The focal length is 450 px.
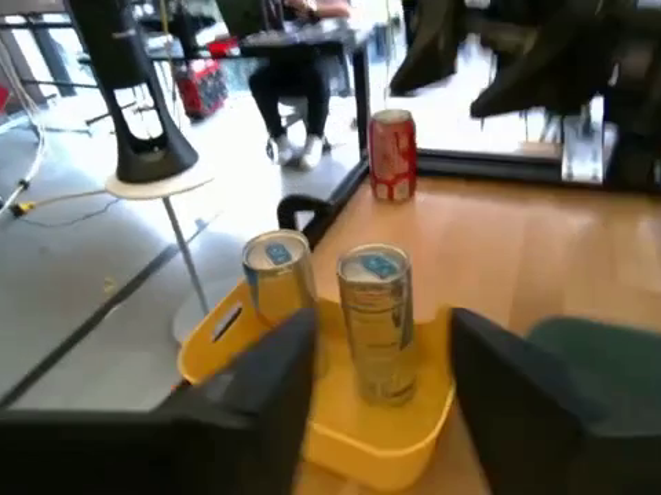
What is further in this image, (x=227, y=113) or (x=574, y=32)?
(x=227, y=113)

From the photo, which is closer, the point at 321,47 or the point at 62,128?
the point at 321,47

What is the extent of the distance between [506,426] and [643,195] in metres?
0.645

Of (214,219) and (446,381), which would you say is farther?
(214,219)

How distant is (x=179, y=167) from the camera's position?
1.350 metres

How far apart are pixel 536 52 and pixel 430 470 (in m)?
0.291

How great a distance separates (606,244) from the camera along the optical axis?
1.691 ft

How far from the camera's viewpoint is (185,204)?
2676 millimetres

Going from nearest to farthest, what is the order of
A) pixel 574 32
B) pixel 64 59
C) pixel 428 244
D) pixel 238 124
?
pixel 574 32 → pixel 428 244 → pixel 238 124 → pixel 64 59

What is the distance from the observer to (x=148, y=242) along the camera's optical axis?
2334mm

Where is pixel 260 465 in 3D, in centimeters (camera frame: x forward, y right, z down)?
(6.1, -1.0, 3.0)

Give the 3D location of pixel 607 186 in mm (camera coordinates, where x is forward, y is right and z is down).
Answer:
(598, 374, -83)

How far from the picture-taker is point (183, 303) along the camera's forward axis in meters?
1.895

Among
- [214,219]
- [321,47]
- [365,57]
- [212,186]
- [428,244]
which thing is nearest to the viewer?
[428,244]

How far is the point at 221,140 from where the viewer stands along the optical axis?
3.418 metres

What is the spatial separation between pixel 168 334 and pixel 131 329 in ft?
0.577

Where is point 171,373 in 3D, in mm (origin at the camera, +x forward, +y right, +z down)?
(1577, -568, 450)

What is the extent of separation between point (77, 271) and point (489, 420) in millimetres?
2457

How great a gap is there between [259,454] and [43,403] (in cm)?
184.9

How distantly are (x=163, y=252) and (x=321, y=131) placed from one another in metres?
1.330

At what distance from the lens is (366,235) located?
23.13 inches

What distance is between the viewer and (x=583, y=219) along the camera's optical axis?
0.558m

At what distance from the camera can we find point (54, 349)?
5.719 feet
